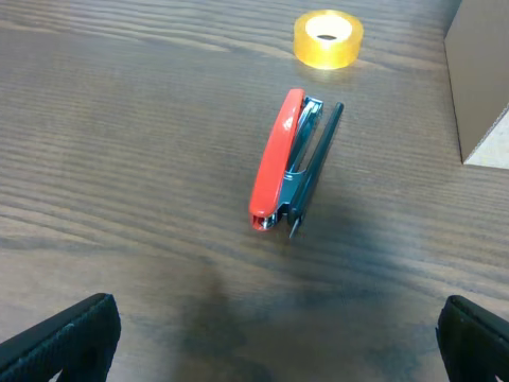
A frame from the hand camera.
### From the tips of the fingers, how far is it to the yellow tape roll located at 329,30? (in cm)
About 25.6 cm.

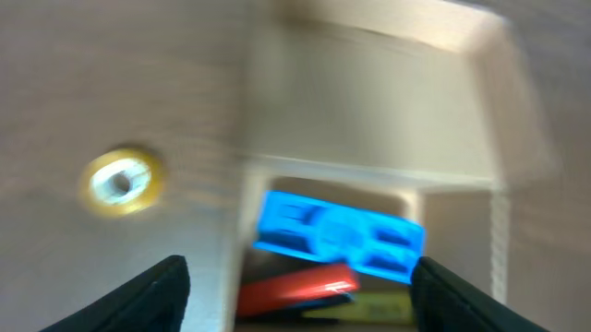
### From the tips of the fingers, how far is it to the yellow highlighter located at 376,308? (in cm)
About 21.7 cm.

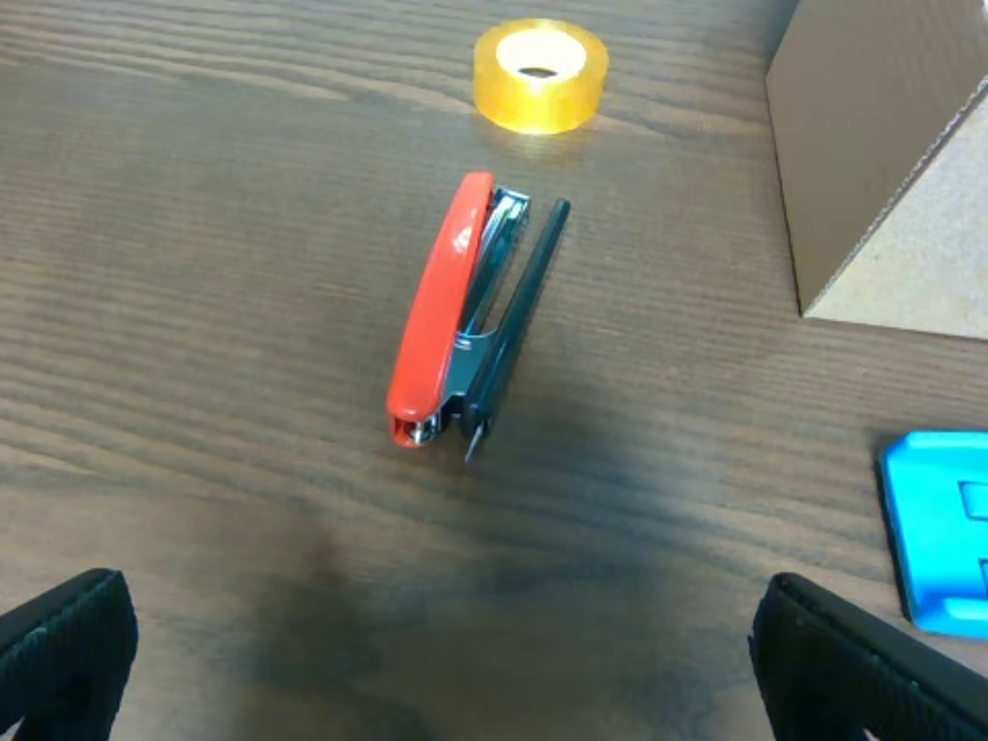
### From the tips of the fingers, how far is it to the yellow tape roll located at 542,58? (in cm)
About 25.3 cm.

